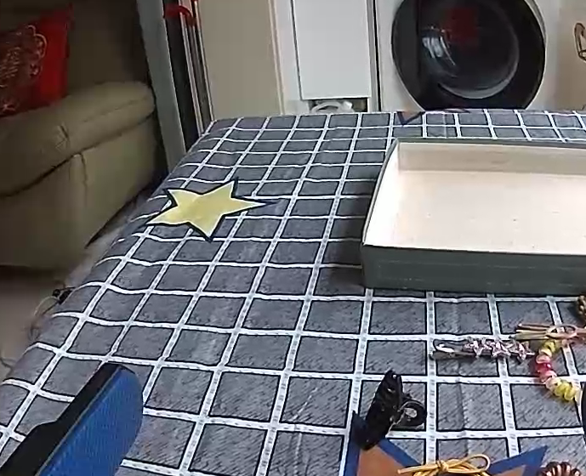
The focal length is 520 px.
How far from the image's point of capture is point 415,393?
0.927 ft

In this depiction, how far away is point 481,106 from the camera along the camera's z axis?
1.46 meters

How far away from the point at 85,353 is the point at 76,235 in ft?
3.28

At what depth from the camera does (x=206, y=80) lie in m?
1.38

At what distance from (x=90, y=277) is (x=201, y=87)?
3.472ft

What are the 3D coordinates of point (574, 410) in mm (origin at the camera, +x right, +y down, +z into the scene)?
(152, 98, 249)

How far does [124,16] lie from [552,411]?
1673mm

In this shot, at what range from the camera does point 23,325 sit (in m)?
1.33

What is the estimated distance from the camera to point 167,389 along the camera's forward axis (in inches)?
12.24

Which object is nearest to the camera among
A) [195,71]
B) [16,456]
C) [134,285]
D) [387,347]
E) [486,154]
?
[16,456]

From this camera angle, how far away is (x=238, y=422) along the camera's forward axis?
0.929 ft

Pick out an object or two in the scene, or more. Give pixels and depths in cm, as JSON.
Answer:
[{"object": "silver star clip", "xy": [481, 348], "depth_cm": 29.2}, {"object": "sofa", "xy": [14, 164], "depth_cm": 116.2}, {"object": "empty shallow grey-green box", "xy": [549, 276], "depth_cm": 32.6}]

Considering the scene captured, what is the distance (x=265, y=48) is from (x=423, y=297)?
44.37 inches

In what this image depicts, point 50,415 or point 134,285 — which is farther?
point 134,285

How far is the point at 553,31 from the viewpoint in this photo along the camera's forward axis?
4.614 ft

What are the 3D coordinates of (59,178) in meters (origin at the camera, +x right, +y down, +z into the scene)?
(-0.569, -0.136, 1.177)

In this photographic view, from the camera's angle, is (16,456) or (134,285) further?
(134,285)

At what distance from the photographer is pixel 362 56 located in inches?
63.53
